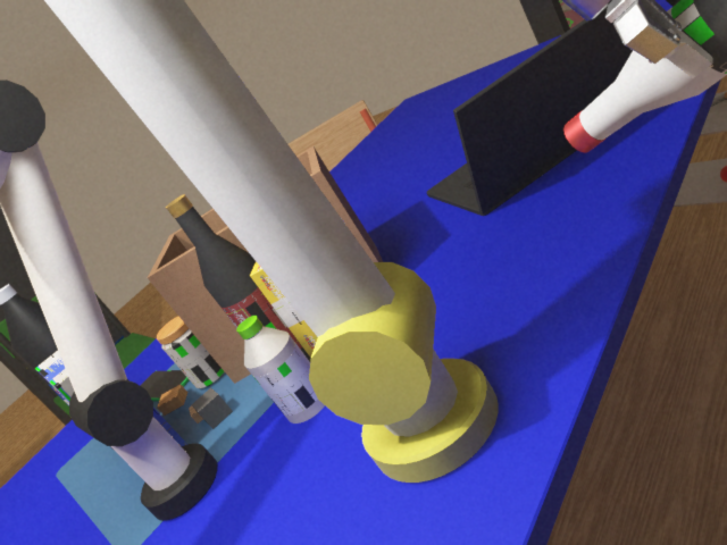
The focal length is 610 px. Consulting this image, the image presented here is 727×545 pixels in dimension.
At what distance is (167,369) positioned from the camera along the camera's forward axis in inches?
46.94

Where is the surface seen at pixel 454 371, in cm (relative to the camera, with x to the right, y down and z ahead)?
(9.6, 10.4, 64.1)

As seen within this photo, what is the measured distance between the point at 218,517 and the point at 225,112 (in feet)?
1.578

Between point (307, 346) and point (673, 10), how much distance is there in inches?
22.06

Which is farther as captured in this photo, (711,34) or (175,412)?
(175,412)

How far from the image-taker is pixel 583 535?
1.359 meters

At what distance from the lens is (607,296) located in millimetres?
666

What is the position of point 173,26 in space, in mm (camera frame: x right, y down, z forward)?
(-139, -179, 445)

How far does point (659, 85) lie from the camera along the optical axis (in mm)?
426

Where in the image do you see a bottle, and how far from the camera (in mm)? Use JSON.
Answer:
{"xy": [657, 80], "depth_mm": 424}

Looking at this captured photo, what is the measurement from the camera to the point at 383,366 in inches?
20.91

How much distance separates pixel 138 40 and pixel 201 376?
0.671 meters

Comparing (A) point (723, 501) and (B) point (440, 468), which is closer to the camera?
(B) point (440, 468)

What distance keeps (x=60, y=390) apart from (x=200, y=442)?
0.207 metres

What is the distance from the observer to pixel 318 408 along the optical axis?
782mm

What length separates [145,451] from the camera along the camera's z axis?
2.418ft

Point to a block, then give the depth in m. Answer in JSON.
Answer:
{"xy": [172, 400], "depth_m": 1.010}

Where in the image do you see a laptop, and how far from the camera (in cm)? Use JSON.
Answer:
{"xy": [529, 116], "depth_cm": 91.0}

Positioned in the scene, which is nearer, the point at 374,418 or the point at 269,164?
the point at 269,164

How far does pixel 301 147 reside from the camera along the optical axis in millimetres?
2371
